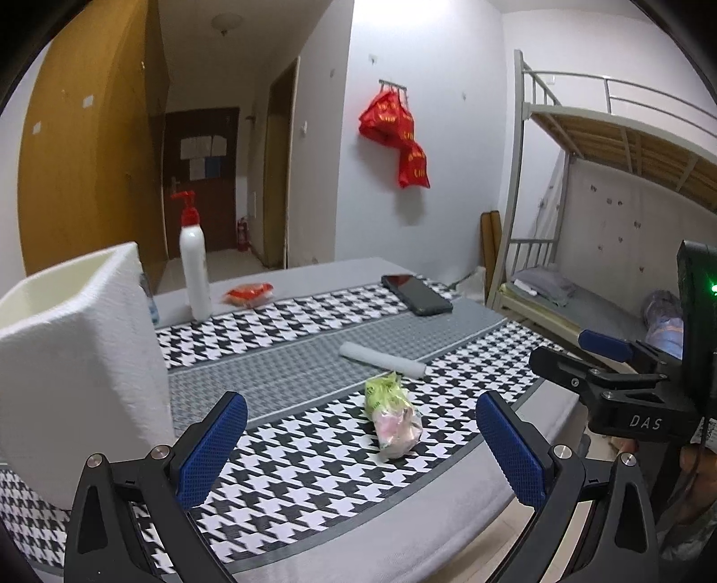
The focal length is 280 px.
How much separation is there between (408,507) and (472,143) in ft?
7.385

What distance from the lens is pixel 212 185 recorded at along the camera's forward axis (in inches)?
119.70

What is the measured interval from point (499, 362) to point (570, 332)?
1.076 meters

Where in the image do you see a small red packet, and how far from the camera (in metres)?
(250,294), 0.436 metres

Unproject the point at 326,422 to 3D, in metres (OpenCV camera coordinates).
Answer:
(-0.032, 0.104, 0.245)

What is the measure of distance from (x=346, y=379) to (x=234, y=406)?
0.213m

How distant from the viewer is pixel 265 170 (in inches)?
95.46

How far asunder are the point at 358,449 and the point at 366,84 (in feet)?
5.387

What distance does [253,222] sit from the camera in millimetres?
3099

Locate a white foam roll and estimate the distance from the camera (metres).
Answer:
(383, 359), 0.324 metres

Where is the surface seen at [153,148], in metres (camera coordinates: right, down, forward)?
(-2.247, -1.782, 1.956)

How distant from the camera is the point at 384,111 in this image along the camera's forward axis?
1.173 meters

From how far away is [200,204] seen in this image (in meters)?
3.073

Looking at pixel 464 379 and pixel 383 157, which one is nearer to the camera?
pixel 464 379

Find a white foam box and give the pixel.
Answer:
[76,359]

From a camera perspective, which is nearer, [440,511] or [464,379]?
[440,511]

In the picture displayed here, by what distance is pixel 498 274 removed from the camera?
1364 mm

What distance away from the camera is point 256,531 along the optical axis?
0.139 meters

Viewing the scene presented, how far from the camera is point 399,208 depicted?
5.282ft

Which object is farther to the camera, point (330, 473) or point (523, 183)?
point (523, 183)
